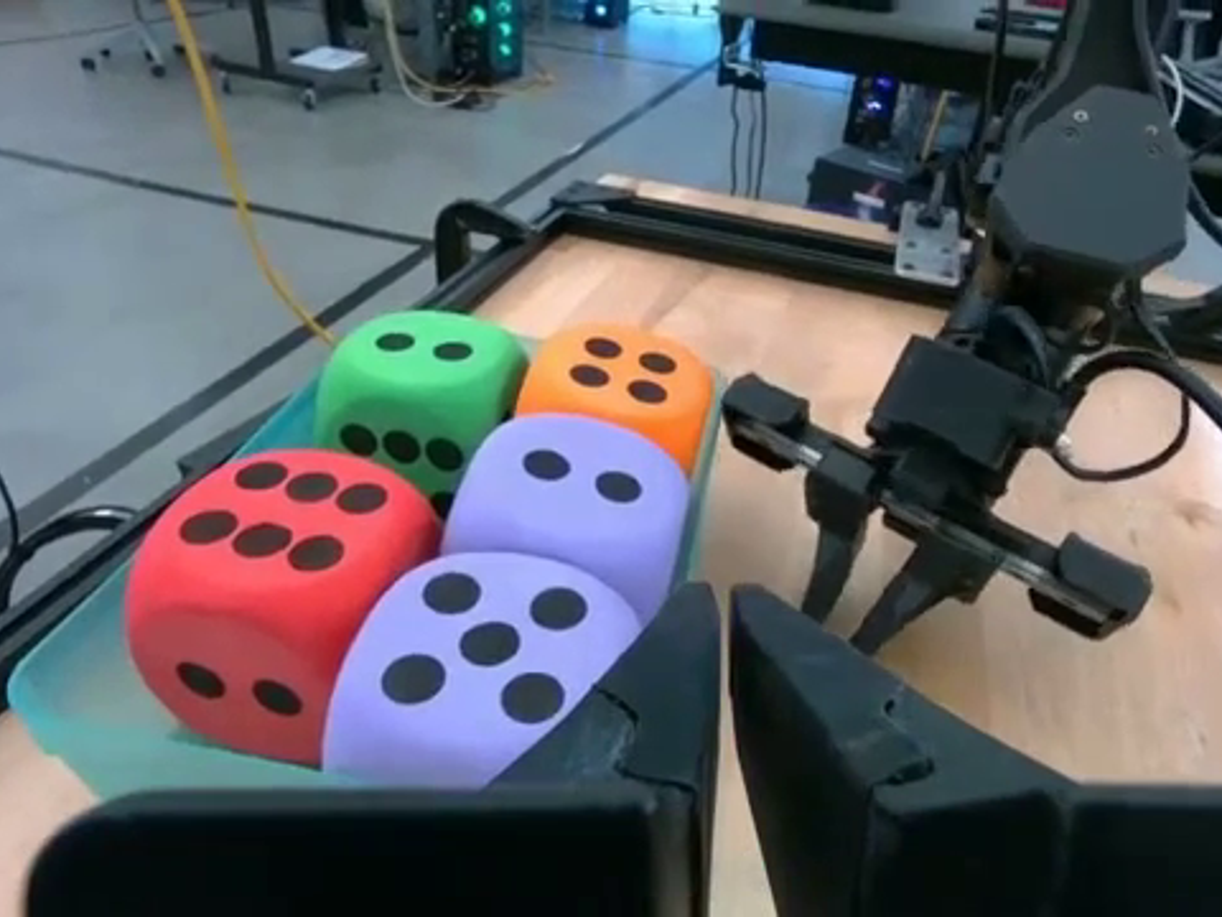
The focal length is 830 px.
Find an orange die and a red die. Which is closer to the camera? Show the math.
Orange die: pixel (614, 373), depth ≈ 33.4 cm
Red die: pixel (273, 556), depth ≈ 23.9 cm
Depths: 23.9 < 33.4
Closer: red die
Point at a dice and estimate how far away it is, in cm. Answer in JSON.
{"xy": [495, 635], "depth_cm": 22.6}
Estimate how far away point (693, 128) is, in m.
4.043
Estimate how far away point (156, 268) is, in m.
2.425
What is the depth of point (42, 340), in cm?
206.8
